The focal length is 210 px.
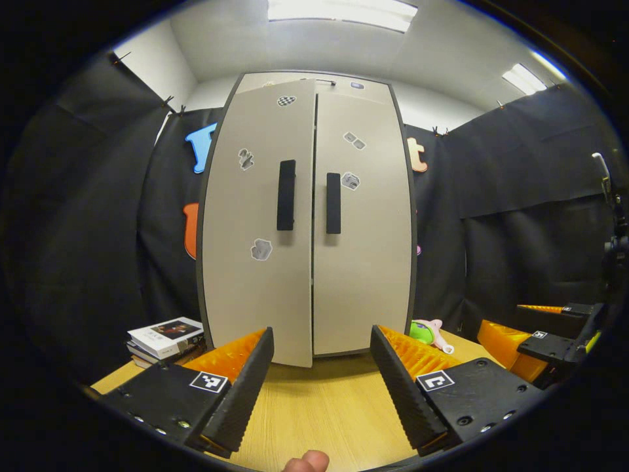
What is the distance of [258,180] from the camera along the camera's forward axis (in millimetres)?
418

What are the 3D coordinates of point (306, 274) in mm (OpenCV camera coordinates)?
(-16, 83, 395)

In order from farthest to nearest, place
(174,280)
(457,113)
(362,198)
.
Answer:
(457,113), (174,280), (362,198)

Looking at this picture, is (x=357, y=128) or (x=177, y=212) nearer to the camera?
(x=357, y=128)

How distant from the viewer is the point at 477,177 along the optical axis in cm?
89.7

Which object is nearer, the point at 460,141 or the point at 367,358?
the point at 367,358

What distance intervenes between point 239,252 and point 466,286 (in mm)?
1308

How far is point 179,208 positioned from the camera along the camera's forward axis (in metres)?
0.86

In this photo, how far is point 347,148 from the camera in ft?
1.44

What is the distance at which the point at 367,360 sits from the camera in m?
0.54

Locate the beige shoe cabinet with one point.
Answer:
[362,262]

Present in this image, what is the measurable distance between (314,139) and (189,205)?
75.6 cm

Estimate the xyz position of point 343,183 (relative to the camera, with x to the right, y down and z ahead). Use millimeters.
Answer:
(60, -129, 433)

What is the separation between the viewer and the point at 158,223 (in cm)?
79.0

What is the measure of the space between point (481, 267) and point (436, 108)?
1.39 m

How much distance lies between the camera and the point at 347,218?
432mm

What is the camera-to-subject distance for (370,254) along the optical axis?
0.44 m

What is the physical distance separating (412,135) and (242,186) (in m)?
1.17
